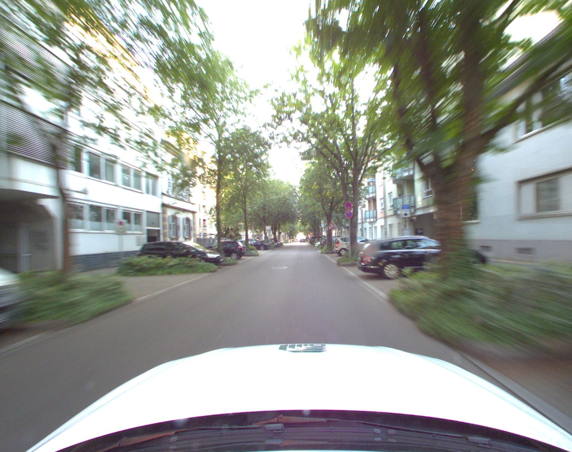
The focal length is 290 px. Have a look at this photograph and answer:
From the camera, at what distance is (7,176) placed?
10.6 meters

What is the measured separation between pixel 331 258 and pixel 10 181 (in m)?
16.6

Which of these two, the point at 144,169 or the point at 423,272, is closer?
the point at 423,272

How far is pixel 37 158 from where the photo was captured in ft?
37.7

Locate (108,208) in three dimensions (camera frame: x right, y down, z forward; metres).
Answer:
(-10.81, -1.03, 18.19)

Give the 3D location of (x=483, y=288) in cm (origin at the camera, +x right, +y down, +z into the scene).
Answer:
(338, 105, 472)

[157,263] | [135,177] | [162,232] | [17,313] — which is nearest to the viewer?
[17,313]

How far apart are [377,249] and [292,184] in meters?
42.2

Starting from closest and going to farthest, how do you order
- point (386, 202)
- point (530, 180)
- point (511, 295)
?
point (511, 295) < point (530, 180) < point (386, 202)

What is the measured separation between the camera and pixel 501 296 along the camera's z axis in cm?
436

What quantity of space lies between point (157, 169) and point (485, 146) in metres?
10.5

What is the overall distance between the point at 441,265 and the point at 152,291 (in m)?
8.01

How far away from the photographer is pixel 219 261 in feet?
54.8

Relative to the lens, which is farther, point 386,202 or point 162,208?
point 386,202

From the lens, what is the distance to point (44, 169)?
11877mm

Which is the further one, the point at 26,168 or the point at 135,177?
the point at 135,177

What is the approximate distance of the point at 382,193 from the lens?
3022cm

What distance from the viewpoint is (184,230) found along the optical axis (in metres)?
27.6

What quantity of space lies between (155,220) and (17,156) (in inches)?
483

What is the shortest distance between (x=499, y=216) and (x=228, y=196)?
2129 cm

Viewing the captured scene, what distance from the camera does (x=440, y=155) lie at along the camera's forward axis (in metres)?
5.03

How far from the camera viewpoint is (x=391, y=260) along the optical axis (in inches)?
389

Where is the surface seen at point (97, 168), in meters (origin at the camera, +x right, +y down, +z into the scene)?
(-11.47, -3.42, 18.24)
